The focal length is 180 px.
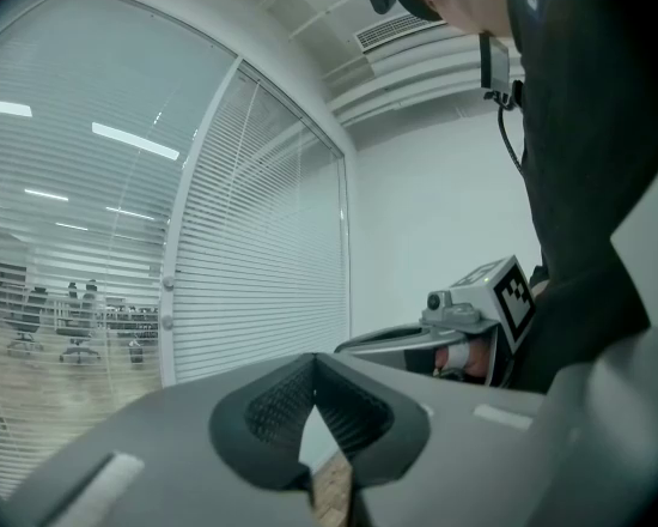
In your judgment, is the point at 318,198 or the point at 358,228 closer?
the point at 318,198

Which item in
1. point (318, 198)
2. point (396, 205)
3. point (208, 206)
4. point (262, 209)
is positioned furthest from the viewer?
point (396, 205)

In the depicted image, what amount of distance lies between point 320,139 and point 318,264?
0.809 meters

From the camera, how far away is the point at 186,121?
1.262ft

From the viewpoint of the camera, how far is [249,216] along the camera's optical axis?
0.605 meters

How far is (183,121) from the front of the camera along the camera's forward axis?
0.379m

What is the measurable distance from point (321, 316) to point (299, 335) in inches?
6.78

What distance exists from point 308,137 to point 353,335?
124.6 cm

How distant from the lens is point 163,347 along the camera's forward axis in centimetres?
31.3

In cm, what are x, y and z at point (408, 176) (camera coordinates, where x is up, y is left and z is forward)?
(65.0, -60.1, 123.5)

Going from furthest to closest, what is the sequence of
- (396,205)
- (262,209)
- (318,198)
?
(396,205) → (318,198) → (262,209)

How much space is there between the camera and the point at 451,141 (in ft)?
3.609

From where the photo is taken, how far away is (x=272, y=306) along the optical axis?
0.653m

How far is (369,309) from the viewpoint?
1220mm

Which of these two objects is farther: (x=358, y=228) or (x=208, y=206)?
(x=358, y=228)

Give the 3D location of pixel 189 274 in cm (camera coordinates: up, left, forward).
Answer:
(-3.0, 38.1, 41.5)

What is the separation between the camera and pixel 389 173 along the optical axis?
1313mm

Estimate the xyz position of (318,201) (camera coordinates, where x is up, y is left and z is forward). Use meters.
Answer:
(0.340, 0.054, 0.963)

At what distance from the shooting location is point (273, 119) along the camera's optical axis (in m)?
0.711

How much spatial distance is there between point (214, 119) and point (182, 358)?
0.784 m

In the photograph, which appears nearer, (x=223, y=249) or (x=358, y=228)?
(x=223, y=249)

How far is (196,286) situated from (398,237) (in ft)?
3.868

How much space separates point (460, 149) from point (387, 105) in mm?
625
